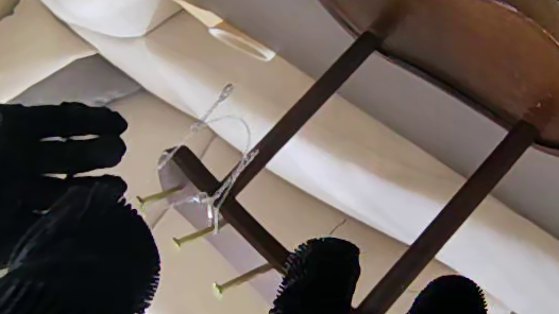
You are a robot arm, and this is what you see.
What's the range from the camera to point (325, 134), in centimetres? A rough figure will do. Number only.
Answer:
64
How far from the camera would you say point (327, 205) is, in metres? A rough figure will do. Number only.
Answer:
0.63
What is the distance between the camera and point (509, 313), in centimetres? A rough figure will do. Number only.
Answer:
47
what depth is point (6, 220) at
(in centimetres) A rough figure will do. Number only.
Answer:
36
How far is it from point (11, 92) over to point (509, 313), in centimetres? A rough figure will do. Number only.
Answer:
57
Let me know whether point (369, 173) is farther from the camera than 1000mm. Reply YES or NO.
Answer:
NO
